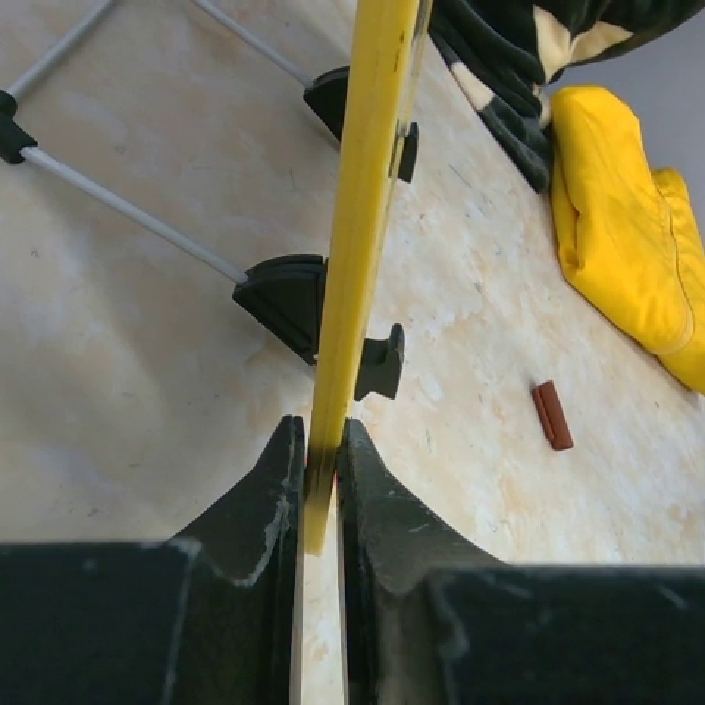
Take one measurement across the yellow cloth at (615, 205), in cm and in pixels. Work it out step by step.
True size ~ 29.8 cm
Endpoints: (569, 88), (685, 383)
Size in pixels = sqrt((685 - 569)**2 + (383 - 88)**2) = 317 px
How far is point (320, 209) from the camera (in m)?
0.31
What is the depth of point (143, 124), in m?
0.25
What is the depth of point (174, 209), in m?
0.24
